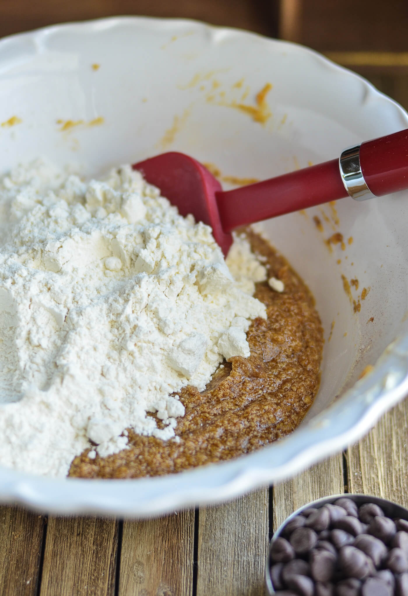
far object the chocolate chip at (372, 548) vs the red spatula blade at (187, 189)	The red spatula blade.
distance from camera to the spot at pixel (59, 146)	16.6 inches.
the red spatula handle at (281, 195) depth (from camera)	15.0 inches.
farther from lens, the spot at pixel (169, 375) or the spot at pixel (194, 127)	The spot at pixel (194, 127).
